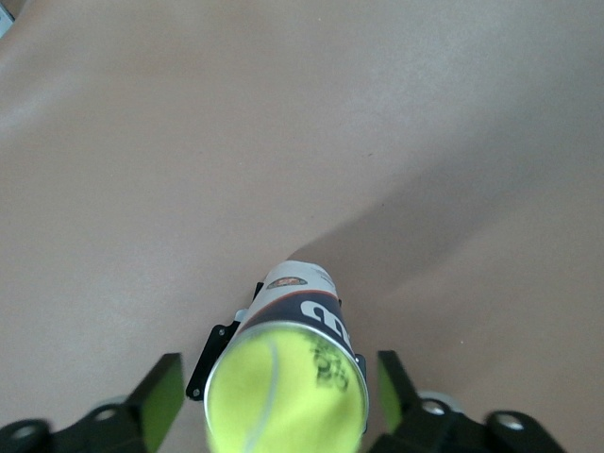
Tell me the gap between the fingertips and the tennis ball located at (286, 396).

18 millimeters

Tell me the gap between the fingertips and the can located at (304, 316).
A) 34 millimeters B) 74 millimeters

A

